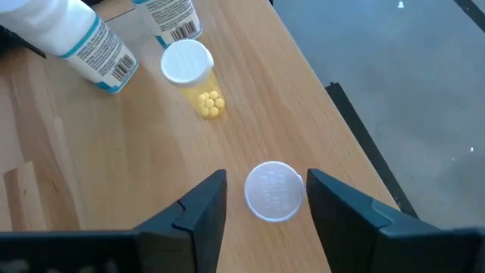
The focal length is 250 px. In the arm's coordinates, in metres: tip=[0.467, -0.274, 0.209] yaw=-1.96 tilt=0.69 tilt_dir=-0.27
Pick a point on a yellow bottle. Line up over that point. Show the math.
Yellow bottle: pixel (187, 61)
Going straight down, the gripper lands at: (271, 192)
Error right in the image ≈ -0.041 m
Error up in the image ≈ 0.061 m
Image right, in the arm's axes = (cos(yaw), sin(yaw)) = (cos(-1.96), sin(-1.96)) = (-0.379, -0.925)
Image up, in the arm's axes = (-sin(yaw), cos(yaw)) = (0.925, -0.379)
Move = error right × image right + error up × image up = -0.041 × (-0.379, -0.925) + 0.061 × (0.925, -0.379) = (0.072, 0.015) m
Goal = tip + move = (0.467, -0.274) + (0.072, 0.015) = (0.539, -0.259) m
Length of the move = √(0.072² + 0.015²) = 0.074 m
Lined up before the move (within 0.02 m)? 0.074 ≥ 0.02, so no
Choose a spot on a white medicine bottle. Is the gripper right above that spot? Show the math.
White medicine bottle: pixel (59, 25)
Going straight down, the gripper lands at: (271, 192)
Error right in the image ≈ -0.117 m
Error up in the image ≈ 0.087 m
Image right, in the arm's axes = (cos(yaw), sin(yaw)) = (cos(-1.96), sin(-1.96)) = (-0.379, -0.925)
Image up, in the arm's axes = (-sin(yaw), cos(yaw)) = (0.925, -0.379)
Move = error right × image right + error up × image up = -0.117 × (-0.379, -0.925) + 0.087 × (0.925, -0.379) = (0.125, 0.075) m
Goal = tip + move = (0.467, -0.274) + (0.125, 0.075) = (0.592, -0.199) m
Length of the move = √(0.125² + 0.075²) = 0.146 m
Lined up (within 0.02 m)? 0.146 ≥ 0.02, so no
